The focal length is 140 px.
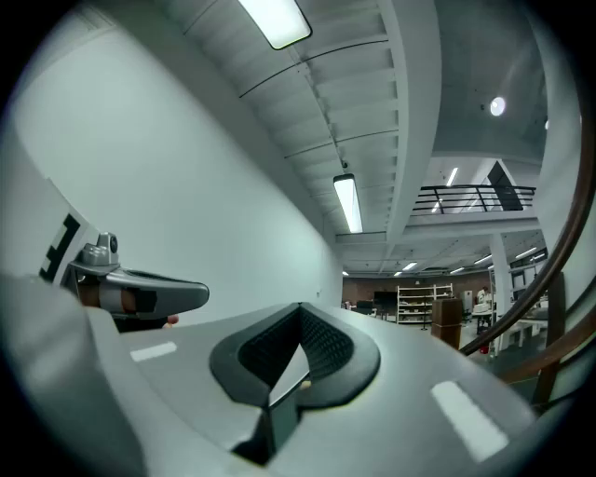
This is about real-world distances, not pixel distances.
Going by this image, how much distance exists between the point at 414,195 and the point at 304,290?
4.862 feet

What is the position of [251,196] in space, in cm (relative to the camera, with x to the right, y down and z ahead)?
(-34.1, -27.6, 92.6)

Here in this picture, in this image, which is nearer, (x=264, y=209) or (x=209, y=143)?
(x=209, y=143)

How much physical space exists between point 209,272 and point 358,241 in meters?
2.39

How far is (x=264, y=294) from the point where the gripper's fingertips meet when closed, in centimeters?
95.2

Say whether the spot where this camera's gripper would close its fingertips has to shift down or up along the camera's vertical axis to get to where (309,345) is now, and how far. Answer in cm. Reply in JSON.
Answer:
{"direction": "down", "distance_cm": 2.4}

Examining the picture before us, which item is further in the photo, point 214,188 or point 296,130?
point 296,130

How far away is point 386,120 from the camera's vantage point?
79.0 cm

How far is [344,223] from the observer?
2.27m

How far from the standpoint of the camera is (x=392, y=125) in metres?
0.81

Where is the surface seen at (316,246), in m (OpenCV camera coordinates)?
(0.192, 0.135, 1.781)

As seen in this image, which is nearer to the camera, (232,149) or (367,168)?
(232,149)

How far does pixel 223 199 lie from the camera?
2.403ft

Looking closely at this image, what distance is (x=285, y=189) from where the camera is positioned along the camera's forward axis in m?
1.28

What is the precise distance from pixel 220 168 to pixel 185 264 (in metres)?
0.56

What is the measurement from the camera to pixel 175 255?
19.64 inches

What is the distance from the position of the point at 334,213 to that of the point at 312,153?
3.447ft

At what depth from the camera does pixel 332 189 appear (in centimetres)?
162.3

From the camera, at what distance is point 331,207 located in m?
1.94

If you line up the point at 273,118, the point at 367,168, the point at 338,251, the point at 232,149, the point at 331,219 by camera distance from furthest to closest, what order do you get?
the point at 338,251 > the point at 331,219 > the point at 367,168 > the point at 273,118 > the point at 232,149

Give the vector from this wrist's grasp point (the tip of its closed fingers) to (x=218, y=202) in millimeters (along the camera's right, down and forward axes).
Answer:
(-453, -238, 599)

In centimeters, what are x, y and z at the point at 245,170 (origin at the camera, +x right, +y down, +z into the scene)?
(-38.4, -45.4, 87.9)

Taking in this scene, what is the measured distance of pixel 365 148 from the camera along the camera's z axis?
106.3cm

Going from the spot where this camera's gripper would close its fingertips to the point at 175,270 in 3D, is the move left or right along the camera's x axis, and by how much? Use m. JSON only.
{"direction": "left", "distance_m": 0.548}

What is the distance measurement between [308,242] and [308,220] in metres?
0.27

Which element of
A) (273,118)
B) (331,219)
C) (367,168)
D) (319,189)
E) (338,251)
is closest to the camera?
(273,118)

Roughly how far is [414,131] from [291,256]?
137.4 cm
